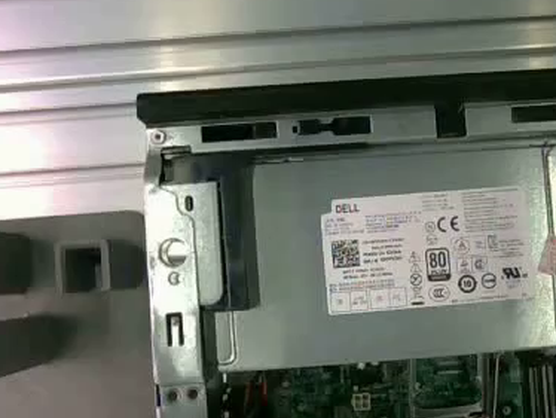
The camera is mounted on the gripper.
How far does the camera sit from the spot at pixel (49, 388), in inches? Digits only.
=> 14.7
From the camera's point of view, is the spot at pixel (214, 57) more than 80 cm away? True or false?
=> false
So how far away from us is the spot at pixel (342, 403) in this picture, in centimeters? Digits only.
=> 34.7
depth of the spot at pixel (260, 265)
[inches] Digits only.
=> 8.6
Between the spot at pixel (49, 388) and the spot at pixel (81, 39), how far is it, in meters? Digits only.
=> 0.224
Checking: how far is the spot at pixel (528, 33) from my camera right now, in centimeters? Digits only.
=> 38.3
